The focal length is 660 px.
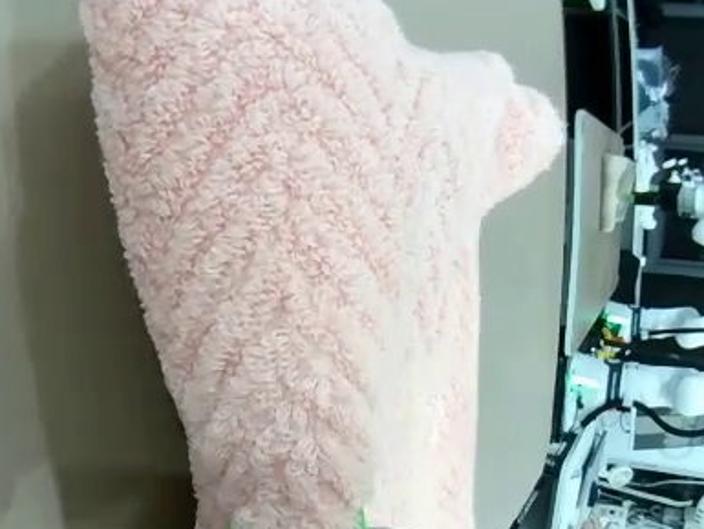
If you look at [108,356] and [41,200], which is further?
[108,356]

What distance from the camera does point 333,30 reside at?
0.12m

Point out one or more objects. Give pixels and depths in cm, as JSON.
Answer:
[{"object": "towel", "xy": [304, 286], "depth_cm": 11.6}]

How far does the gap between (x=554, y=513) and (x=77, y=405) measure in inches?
66.45

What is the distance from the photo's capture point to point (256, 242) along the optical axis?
114 millimetres

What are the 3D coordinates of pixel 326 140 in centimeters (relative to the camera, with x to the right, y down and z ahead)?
(-0.4, -2.2, 11.8)

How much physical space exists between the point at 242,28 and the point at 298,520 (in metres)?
0.09

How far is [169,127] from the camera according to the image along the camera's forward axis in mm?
111

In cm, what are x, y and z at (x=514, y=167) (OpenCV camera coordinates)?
(5.3, -3.2, 21.2)

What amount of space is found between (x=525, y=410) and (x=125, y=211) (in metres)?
0.57

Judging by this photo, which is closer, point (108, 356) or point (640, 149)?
point (108, 356)

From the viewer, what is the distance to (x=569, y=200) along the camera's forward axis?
1483 millimetres

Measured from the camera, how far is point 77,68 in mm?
150

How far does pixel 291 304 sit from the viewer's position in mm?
116

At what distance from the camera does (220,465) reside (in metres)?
0.12

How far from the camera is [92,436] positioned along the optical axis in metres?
0.16

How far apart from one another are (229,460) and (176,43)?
76 mm

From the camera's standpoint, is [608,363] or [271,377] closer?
[271,377]
